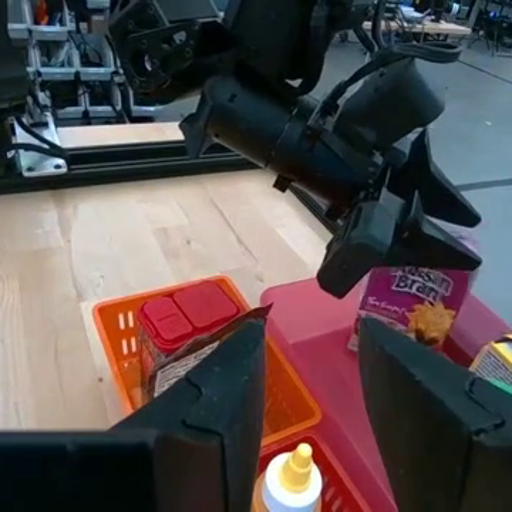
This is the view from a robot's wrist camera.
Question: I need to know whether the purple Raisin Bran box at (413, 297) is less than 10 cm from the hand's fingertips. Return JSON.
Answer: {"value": false}

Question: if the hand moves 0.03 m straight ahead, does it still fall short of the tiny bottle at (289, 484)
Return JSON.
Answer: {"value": true}

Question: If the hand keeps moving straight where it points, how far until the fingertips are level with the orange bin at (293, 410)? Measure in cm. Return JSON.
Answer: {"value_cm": 15.9}

